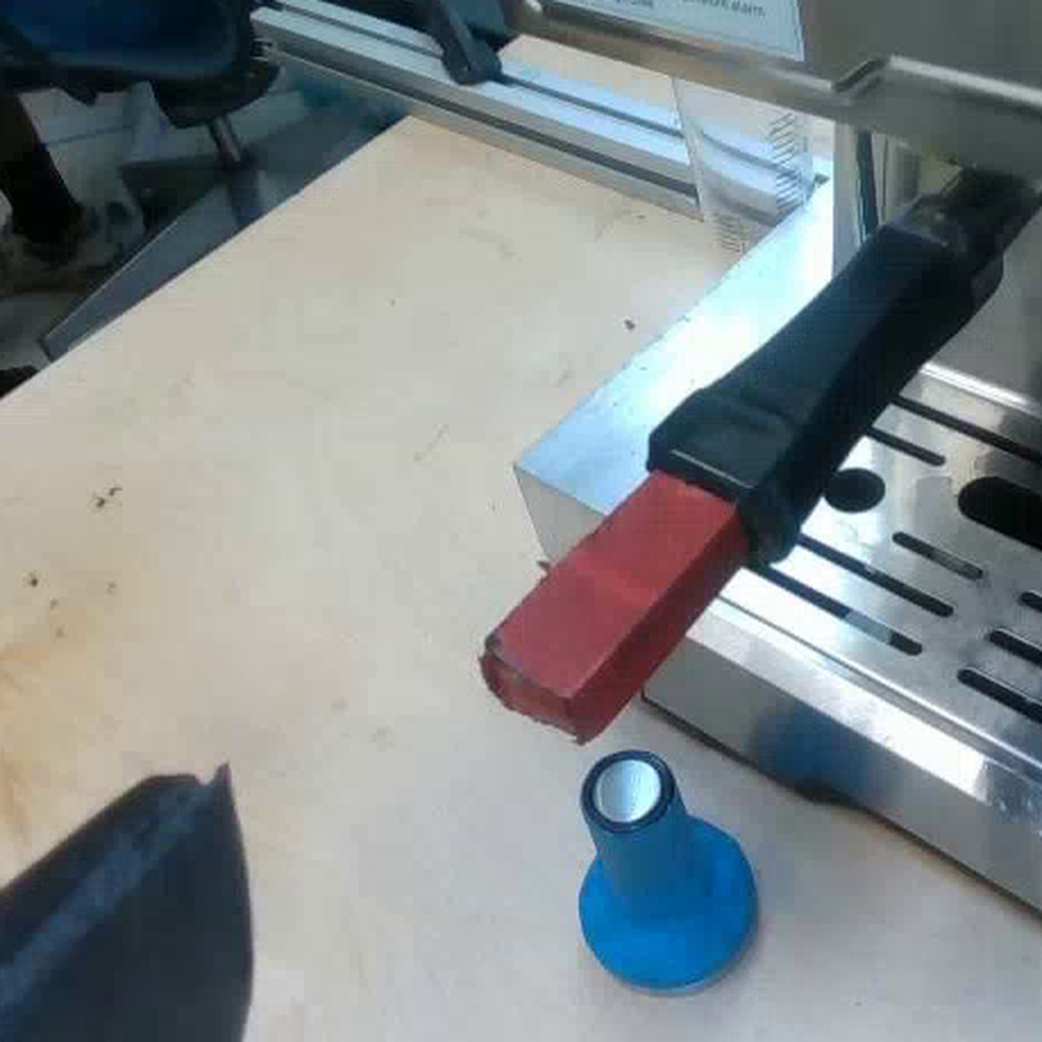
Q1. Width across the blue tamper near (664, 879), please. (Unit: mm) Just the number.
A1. 47

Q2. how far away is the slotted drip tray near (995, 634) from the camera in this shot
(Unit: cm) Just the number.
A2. 37.8

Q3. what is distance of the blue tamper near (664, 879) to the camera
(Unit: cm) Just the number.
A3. 36.0

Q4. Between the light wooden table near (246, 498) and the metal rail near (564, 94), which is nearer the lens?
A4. light wooden table

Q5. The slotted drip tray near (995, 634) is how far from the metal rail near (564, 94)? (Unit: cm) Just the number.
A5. 39.2

